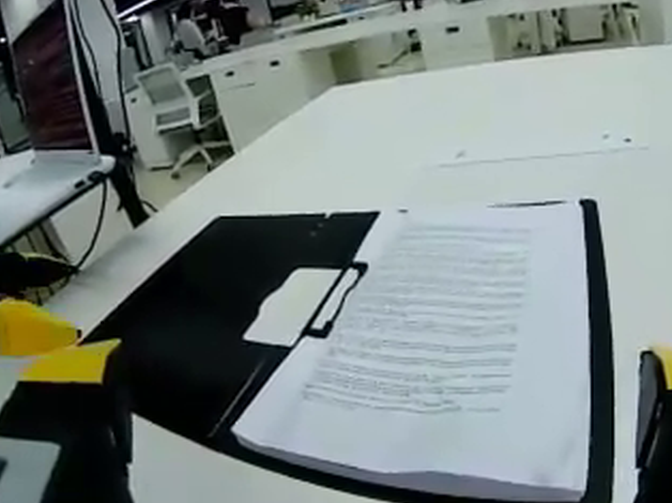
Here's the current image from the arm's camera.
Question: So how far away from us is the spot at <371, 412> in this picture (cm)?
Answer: Approximately 27.3 centimetres.

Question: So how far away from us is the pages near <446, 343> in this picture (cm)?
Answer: Approximately 30.2 centimetres.

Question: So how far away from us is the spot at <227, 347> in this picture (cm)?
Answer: Approximately 38.0 centimetres.

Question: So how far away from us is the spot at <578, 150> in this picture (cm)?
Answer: Approximately 49.0 centimetres.

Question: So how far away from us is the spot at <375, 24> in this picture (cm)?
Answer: Approximately 272.5 centimetres.

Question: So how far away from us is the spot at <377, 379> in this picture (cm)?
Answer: Approximately 29.4 centimetres.

